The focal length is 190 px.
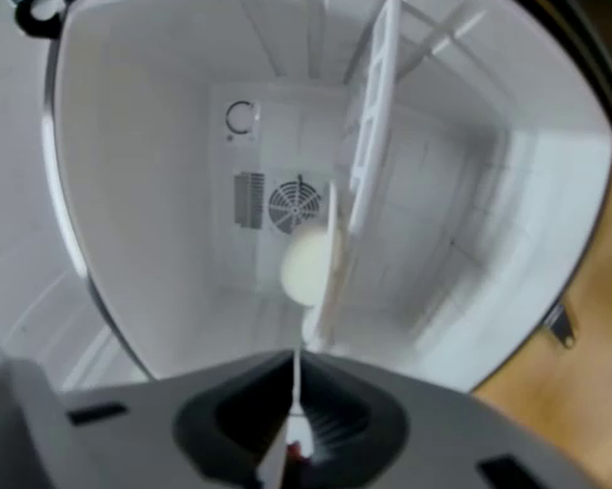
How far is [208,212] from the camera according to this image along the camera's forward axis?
0.916 feet

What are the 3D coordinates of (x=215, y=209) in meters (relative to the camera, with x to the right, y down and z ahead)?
(-0.145, -0.058, 0.285)

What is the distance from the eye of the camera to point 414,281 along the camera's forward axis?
1.069 feet

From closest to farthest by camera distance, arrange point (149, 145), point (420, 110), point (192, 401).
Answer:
1. point (192, 401)
2. point (149, 145)
3. point (420, 110)

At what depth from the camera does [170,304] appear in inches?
7.78

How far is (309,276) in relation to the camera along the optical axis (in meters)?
0.151

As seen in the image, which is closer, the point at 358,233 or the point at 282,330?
the point at 358,233

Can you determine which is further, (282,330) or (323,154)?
(282,330)

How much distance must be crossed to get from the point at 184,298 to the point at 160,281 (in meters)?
0.059

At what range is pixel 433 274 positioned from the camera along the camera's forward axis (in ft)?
0.950

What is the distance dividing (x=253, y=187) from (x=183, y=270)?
0.504 feet

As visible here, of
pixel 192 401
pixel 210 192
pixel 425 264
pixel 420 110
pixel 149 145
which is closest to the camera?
pixel 192 401

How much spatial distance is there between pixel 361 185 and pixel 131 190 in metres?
0.184

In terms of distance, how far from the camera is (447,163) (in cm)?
24.0

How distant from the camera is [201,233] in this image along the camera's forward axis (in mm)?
265

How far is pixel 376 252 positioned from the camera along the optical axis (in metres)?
0.307

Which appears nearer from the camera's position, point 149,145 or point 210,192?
point 149,145

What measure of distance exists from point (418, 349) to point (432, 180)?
0.272 m

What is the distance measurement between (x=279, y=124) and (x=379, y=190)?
16.6 cm

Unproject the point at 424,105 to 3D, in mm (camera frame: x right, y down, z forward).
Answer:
(147, -174, 189)

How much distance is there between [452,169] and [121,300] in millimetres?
436

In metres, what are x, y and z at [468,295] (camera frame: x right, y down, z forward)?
(0.221, 0.064, 0.209)

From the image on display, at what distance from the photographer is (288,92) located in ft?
0.697
